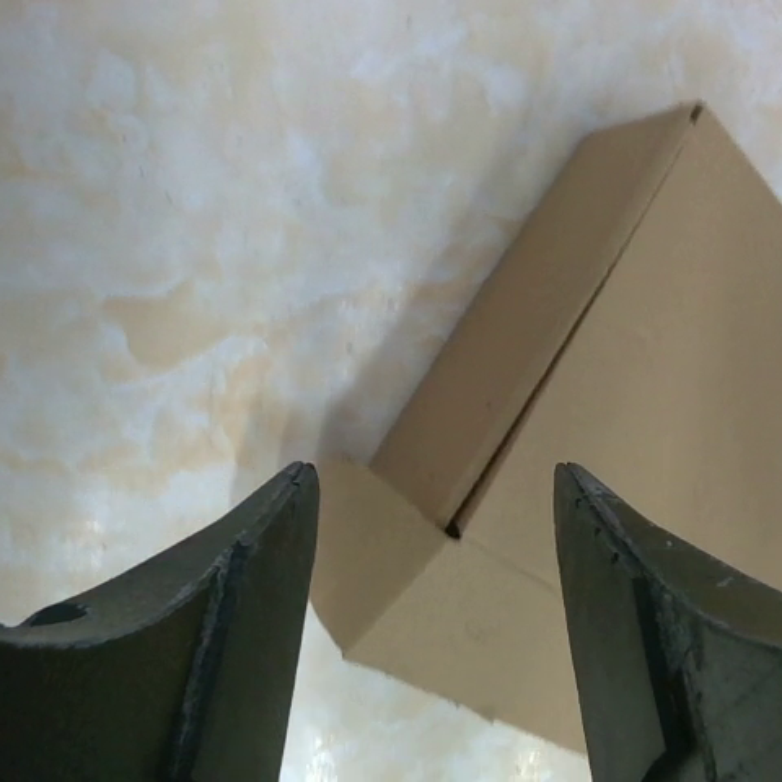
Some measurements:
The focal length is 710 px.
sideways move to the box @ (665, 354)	right: 8.7 cm
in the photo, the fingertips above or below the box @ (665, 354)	below
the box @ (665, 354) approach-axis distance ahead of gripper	10.0 cm
